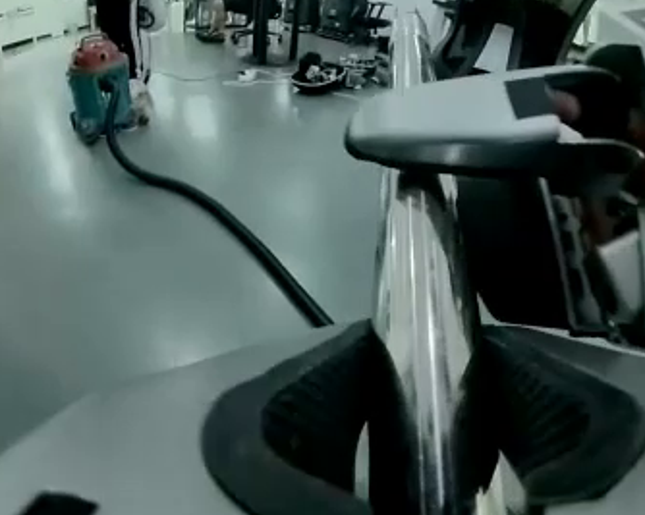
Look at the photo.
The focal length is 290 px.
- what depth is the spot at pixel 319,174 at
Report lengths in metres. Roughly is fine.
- About 1.2 m.
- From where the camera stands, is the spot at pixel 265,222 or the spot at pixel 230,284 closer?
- The spot at pixel 230,284.
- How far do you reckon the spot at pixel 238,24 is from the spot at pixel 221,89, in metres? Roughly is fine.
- About 3.5 m.
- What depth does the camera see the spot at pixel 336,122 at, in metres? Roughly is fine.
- About 1.6 m.
